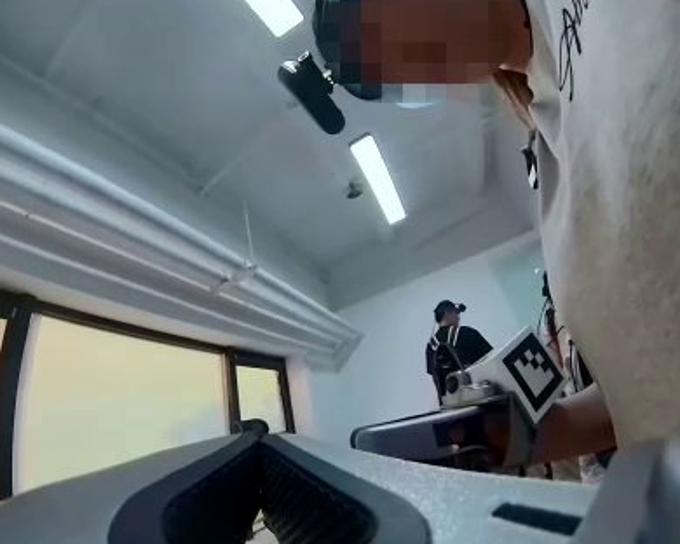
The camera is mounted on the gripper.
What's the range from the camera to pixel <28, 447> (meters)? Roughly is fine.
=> ~0.51 meters
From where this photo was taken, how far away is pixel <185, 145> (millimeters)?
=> ~1955 millimeters
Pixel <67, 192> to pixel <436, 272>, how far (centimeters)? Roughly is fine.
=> ~377 centimeters
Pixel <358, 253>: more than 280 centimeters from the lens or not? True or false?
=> true
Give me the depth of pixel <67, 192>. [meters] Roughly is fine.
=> ~0.71 meters
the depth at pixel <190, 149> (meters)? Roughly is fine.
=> ~2.01 meters
